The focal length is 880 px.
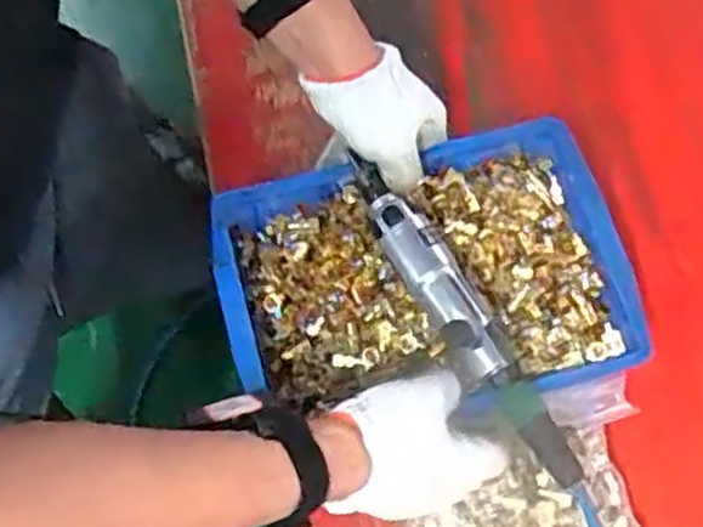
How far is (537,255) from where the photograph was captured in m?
0.67

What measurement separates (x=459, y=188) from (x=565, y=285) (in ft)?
0.36

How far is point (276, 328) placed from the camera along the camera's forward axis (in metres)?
0.68

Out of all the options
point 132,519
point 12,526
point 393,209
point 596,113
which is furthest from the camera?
point 596,113

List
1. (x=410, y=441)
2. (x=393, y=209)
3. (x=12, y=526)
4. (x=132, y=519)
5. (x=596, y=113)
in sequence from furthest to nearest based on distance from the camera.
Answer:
(x=596, y=113)
(x=393, y=209)
(x=410, y=441)
(x=132, y=519)
(x=12, y=526)

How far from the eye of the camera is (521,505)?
62.3 cm

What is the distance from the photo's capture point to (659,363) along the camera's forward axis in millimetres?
716

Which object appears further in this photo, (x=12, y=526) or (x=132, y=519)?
(x=132, y=519)

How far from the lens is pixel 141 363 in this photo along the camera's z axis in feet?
4.81

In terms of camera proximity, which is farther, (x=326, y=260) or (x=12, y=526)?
(x=326, y=260)

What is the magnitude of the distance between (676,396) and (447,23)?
0.39 meters

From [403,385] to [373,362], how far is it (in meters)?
0.10

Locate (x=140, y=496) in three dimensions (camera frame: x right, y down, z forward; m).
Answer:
(-0.111, 0.122, 0.456)

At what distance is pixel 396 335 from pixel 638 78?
333 millimetres

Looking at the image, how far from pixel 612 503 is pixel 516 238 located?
8.05 inches

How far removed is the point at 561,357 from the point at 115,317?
39.02 inches

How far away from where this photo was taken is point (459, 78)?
79.9 cm

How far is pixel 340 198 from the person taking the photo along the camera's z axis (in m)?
0.69

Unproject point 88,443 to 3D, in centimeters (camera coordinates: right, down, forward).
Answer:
(-13.8, 9.5, 45.5)

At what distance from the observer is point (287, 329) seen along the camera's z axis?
0.68 metres

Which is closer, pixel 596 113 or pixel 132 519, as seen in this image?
pixel 132 519

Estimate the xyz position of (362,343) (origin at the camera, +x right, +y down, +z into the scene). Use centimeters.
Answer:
(0.8, 6.1, 67.4)

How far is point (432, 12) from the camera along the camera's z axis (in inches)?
32.36
